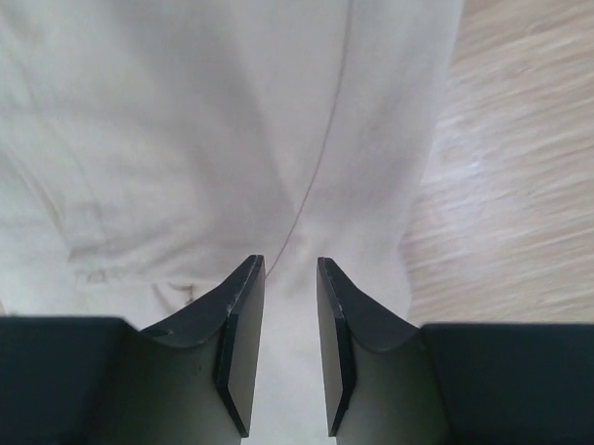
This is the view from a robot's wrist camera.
How far back from the lens is point (297, 145)? Answer in millimeters.
Around 182 millimetres
Tell me the distance between point (117, 162) and point (297, 145). Answer in millimeters.
Around 89 millimetres
How far does the camera sit from point (128, 185)? Answer in millimeters.
Around 191 millimetres
the depth at point (197, 47)? Answer in millimeters.
Around 167 millimetres
Which object, point (90, 139) or point (516, 5), has more distance to the camera?
Point (90, 139)
distance from camera to point (510, 47)? Answer in millimeters.
Around 165 millimetres
Point (128, 185) and point (197, 47): distance? Answer in millimeters.
Around 76 millimetres
